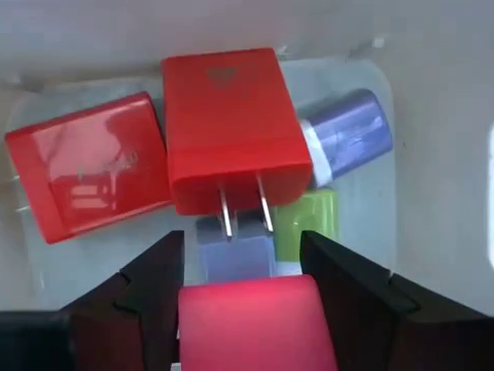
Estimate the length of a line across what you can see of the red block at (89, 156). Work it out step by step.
True span ≈ 4.7 cm
Edge pixels: (75, 112), (112, 223)
Apparent span = sqrt((112 - 75)^2 + (223 - 112)^2) = 117 px
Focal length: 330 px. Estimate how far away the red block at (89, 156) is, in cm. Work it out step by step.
Depth = focal length * true span / apparent span = 330 * 4.7 / 117 = 13.3 cm
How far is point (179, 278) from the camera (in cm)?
9.0
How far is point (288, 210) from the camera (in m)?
0.145
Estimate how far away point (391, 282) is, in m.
0.069
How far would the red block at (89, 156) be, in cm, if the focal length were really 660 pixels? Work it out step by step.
Depth = focal length * true span / apparent span = 660 * 4.7 / 117 = 26.5 cm
